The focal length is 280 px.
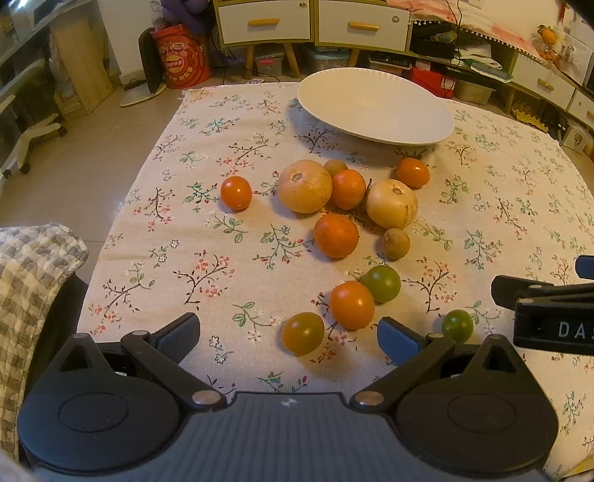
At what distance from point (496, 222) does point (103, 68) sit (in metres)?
2.01

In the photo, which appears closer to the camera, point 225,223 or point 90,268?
point 225,223

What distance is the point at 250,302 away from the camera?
22.0 centimetres

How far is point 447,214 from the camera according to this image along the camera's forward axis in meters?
0.26

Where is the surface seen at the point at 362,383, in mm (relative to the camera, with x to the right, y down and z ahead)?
(54, 95, 181)

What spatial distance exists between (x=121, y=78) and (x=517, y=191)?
1952 millimetres

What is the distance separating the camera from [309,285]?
226mm

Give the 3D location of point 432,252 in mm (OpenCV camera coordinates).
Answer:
(137, -1, 238)

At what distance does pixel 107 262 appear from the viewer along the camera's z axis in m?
0.24

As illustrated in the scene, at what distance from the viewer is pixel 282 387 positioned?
0.599 ft

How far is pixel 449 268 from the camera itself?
0.23 m

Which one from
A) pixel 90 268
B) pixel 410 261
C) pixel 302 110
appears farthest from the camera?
pixel 90 268

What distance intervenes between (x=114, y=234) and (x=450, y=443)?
31.8cm

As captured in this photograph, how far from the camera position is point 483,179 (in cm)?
28.4

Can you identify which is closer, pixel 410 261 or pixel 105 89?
pixel 410 261

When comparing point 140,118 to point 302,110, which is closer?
point 302,110

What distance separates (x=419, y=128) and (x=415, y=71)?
956mm

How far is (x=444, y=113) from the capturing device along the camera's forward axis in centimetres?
30.4

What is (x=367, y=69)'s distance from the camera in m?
0.36

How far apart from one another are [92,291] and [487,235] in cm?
41.2

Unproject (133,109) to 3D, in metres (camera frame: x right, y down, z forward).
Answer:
(-0.779, -0.729, 1.093)

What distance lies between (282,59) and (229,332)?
4.077ft

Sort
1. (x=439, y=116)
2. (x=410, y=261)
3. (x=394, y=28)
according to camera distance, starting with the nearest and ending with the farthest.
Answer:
(x=410, y=261) < (x=439, y=116) < (x=394, y=28)
